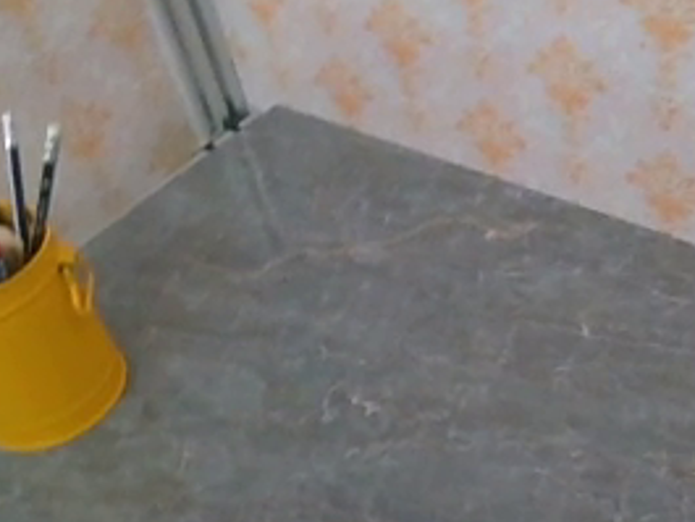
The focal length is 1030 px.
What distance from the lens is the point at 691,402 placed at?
548mm

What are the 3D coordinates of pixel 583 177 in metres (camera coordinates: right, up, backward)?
(0.160, 0.057, -0.688)

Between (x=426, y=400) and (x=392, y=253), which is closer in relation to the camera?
(x=426, y=400)

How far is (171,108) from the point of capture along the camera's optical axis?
0.917 metres

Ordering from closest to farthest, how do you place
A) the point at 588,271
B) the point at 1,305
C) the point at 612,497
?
the point at 612,497 < the point at 1,305 < the point at 588,271

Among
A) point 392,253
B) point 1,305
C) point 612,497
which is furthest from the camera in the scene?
point 392,253

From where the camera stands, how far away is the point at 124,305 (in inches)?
28.82

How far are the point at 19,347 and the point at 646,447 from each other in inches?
13.67

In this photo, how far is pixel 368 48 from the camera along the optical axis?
30.36 inches

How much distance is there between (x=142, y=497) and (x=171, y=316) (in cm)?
15.0

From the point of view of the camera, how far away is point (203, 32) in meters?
0.886

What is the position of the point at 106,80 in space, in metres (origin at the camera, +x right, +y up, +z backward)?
(-0.184, 0.139, -0.866)

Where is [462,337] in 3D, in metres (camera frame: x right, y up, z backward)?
(0.072, -0.047, -0.632)

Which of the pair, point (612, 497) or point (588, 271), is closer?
point (612, 497)

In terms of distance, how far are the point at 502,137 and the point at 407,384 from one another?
8.17 inches

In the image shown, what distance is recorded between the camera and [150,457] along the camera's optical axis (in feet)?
2.022

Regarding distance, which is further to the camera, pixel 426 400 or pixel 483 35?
pixel 483 35

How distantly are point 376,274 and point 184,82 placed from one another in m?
0.306

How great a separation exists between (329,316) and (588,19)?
24.5 centimetres

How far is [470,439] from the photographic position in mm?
567

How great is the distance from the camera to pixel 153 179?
0.923 metres

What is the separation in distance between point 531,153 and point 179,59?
1.085 ft

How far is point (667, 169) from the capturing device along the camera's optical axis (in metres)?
0.630
